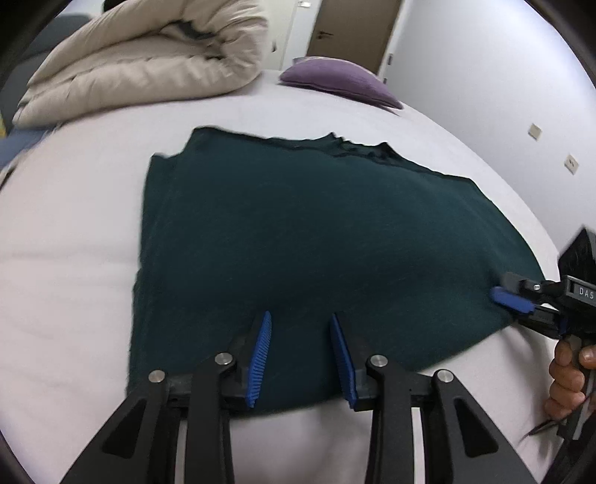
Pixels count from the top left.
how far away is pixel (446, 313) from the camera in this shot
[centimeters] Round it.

15 centimeters

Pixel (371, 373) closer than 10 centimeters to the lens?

yes

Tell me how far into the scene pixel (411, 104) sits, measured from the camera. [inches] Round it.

71 inches

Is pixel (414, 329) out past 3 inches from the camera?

yes

